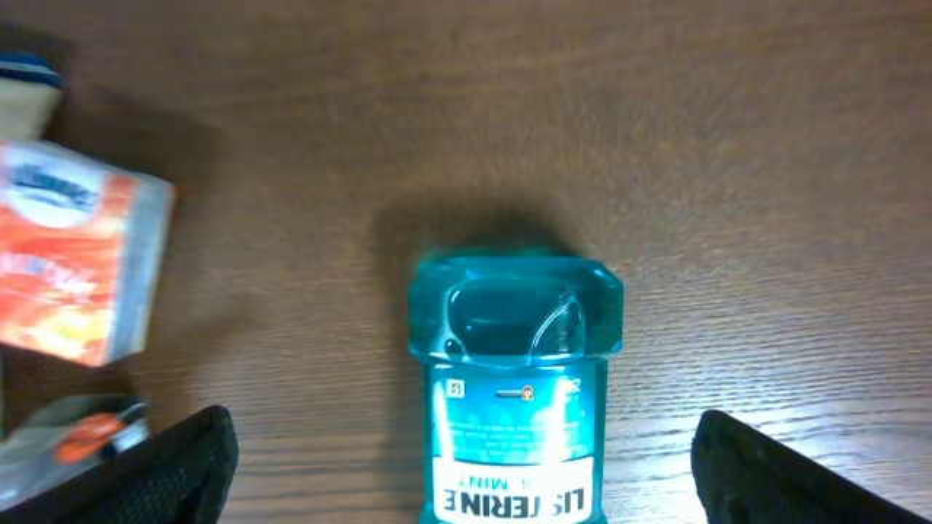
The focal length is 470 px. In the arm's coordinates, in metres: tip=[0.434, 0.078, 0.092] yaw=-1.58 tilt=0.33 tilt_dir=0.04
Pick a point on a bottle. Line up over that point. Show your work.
Bottle: pixel (513, 315)
Spot straight below the gripper: (465, 345)
Gap right in the image ≈ 0.016 m
Gap up in the image ≈ 0.010 m
Image right, in the arm's axes = (cos(yaw), sin(yaw)) = (cos(-1.58), sin(-1.58)) = (-0.009, -1.000)
Image up, in the arm's axes = (-sin(yaw), cos(yaw)) = (1.000, -0.009)
Move = gap right × image right + gap up × image up = 0.016 × (-0.009, -1.000) + 0.010 × (1.000, -0.009) = (0.010, -0.016) m
Goal = tip + move = (0.434, 0.078) + (0.010, -0.016) = (0.444, 0.062) m
Distance to move = √(0.010² + (-0.016)²) = 0.019 m
Lined up before moving (within 0.02 m)? 0.019 < 0.02, so yes
